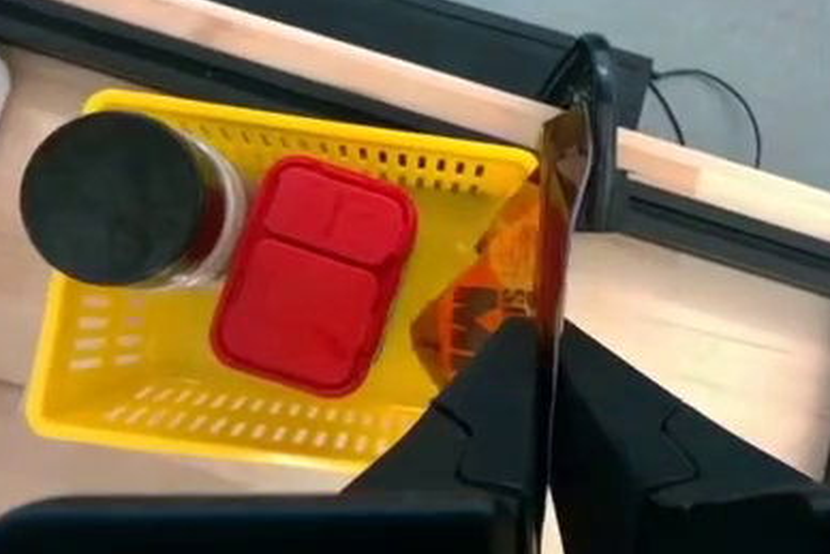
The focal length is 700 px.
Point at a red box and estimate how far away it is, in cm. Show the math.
Location: (324, 249)
Endpoints: (280, 381), (349, 172)
Size in the image = √((349 - 280)² + (381 - 172)²) = 220 px
True size ≈ 6.3 cm
Depth = focal length · true size / size in the image = 700 · 6.3 / 220 = 20.0 cm
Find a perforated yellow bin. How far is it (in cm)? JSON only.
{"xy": [133, 388], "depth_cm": 25.5}
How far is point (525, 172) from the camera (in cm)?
24.4
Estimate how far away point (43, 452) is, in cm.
26.9
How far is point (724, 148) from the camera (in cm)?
115.9
